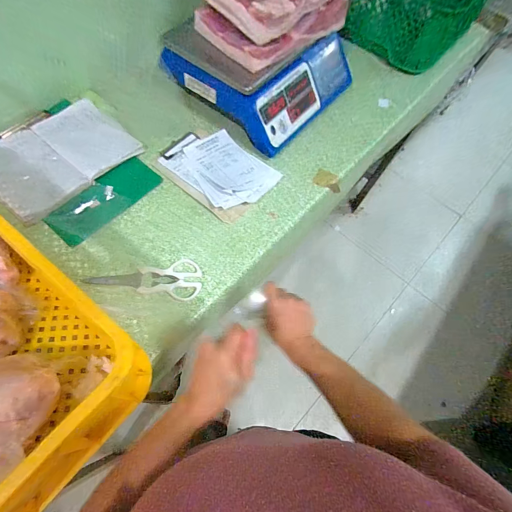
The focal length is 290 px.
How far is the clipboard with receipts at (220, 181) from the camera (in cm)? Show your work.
Edges: (178, 139), (257, 202)
Actual span ~ 20.9 cm
Span in the image = sqrt((257 - 178)**2 + (202 - 139)**2) = 101 px
Depth = focal length * actual span / span in the image = 290 * 20.9 / 101 = 60.0 cm
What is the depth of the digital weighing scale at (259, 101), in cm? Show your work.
Edges: (160, 65), (349, 65)
Actual span ~ 42.1 cm
Span in the image = 349 - 160 = 189 px
Depth = focal length * actual span / span in the image = 290 * 42.1 / 189 = 64.6 cm
